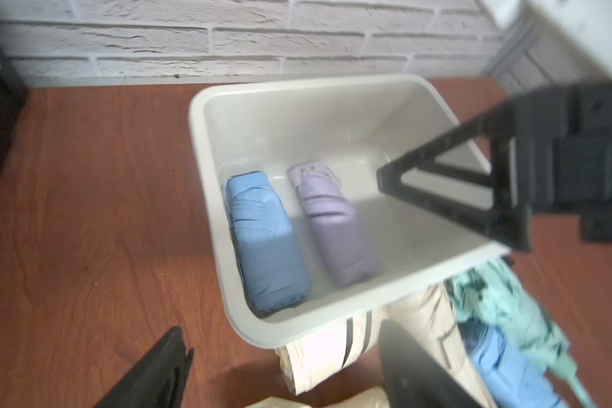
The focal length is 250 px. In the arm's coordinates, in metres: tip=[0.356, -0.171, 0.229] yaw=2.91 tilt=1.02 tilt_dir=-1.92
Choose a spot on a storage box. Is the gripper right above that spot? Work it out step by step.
Storage box: pixel (350, 123)
Where the gripper would land: (264, 339)
Offset right in the picture ≈ 0.118 m
Offset up in the picture ≈ 0.250 m
Picture right, in the arm's axes = (cos(yaw), sin(yaw)) = (cos(2.91), sin(2.91)) = (-0.973, 0.230)
Picture up, in the arm's axes = (-sin(yaw), cos(yaw)) = (-0.230, -0.973)
Move = offset right × picture right + offset up × picture up = 0.118 × (-0.973, 0.230) + 0.250 × (-0.230, -0.973) = (-0.172, -0.216) m
Goal = tip + move = (0.356, -0.171) + (-0.172, -0.216) = (0.184, -0.387) m
Distance to move = √((-0.172)² + (-0.216)²) = 0.276 m
Lined up (within 0.02 m)? 0.276 ≥ 0.02, so no
